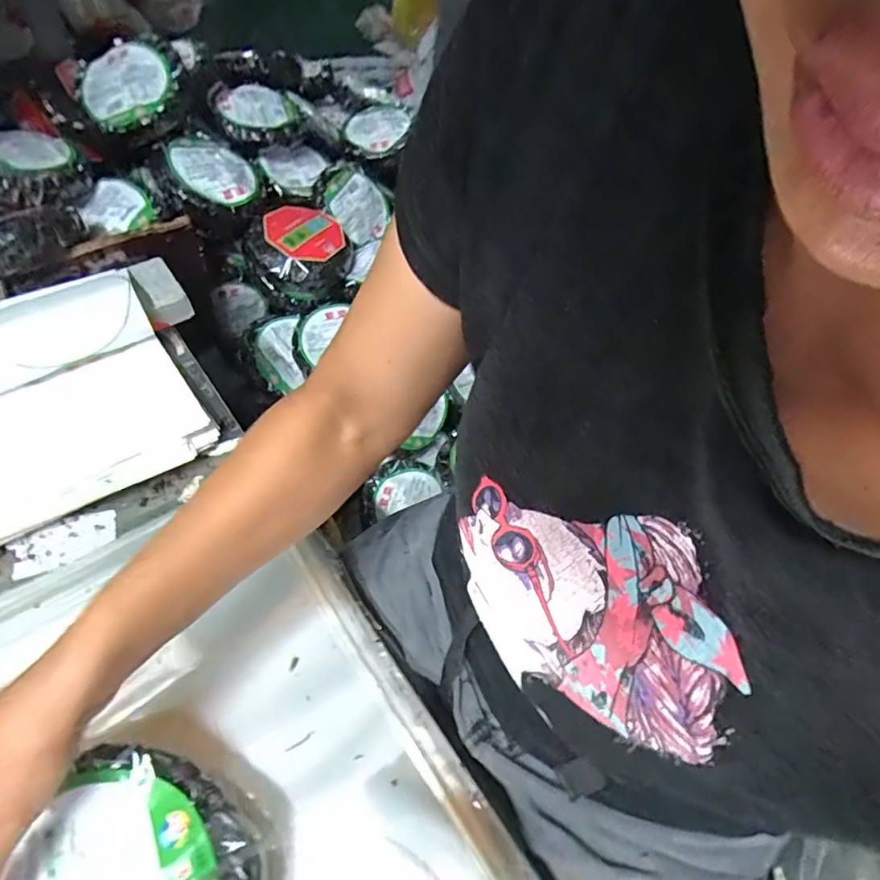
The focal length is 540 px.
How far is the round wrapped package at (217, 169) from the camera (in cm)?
95.5
